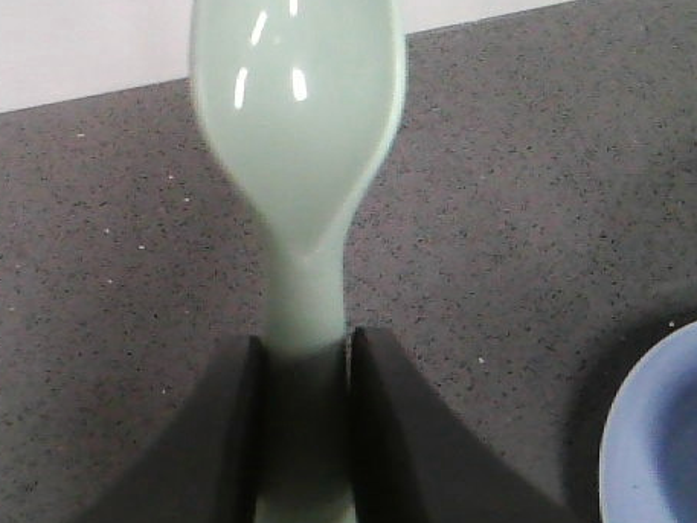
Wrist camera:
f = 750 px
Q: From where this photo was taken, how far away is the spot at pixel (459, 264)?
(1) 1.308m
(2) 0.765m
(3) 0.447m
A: (3)
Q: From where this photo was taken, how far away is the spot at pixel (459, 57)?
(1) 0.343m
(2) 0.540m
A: (2)
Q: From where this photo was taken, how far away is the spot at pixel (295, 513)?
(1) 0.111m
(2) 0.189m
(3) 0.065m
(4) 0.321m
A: (1)
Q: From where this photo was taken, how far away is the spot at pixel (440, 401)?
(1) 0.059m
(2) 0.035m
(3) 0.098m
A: (3)
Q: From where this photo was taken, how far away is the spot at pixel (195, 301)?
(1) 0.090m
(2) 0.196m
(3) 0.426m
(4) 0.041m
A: (3)
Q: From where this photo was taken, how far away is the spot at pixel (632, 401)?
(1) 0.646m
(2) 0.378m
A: (2)
